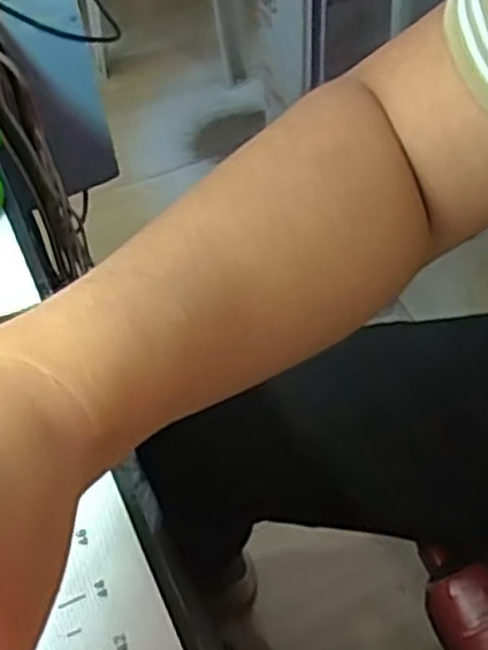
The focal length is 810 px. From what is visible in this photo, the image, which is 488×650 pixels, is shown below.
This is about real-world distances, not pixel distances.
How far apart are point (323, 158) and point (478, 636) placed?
15.78 inches

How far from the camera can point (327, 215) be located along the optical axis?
28.8 centimetres

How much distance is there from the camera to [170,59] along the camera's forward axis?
5.527 feet

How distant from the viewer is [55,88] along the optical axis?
1.828 feet

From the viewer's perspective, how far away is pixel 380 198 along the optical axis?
306 mm

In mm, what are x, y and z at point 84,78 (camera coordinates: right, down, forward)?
(-112, -173, 567)

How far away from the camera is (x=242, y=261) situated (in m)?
0.263

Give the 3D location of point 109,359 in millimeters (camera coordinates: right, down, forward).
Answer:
(-36, 9, 215)

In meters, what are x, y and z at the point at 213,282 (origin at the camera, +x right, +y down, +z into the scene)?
(-0.010, -0.013, 0.252)

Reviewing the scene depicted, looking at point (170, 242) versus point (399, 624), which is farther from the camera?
point (399, 624)

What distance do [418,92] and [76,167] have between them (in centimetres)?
36.0

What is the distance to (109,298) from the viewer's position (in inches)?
9.20

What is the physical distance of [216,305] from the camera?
0.251 m

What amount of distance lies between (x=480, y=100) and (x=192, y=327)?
0.138 m

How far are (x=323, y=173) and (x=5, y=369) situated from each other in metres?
0.139

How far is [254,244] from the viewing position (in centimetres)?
26.8

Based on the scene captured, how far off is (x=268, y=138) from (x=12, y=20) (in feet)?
0.908

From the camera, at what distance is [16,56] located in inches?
20.62

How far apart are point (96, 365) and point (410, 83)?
0.177 metres
